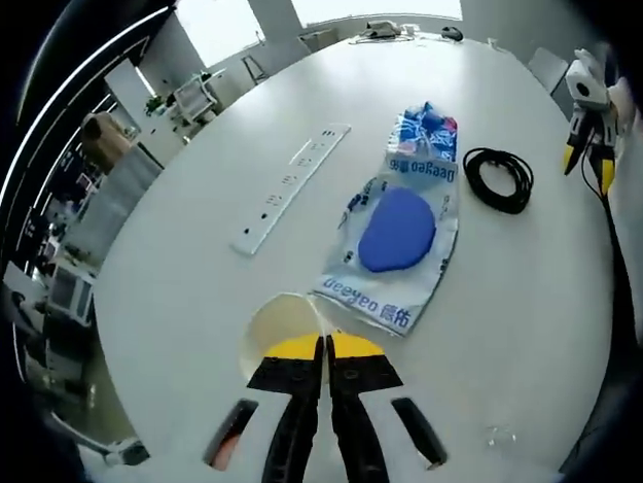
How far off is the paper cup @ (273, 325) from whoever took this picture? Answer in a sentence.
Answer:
From the viewpoint of this photo, the paper cup @ (273, 325) is 0.135 m away.
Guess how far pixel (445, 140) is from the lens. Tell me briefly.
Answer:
The camera's distance to pixel (445, 140) comes out to 0.275 m.
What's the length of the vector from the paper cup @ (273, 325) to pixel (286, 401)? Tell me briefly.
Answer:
Straight-line distance, the paper cup @ (273, 325) to pixel (286, 401): 0.078 m.
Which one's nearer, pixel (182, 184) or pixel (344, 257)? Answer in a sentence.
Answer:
Looking at pixel (182, 184) and pixel (344, 257), the camera sits closer to pixel (344, 257).
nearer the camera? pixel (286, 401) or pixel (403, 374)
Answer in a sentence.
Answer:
Of pixel (286, 401) and pixel (403, 374), the shallower in depth is pixel (286, 401).
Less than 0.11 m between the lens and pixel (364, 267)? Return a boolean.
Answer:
False
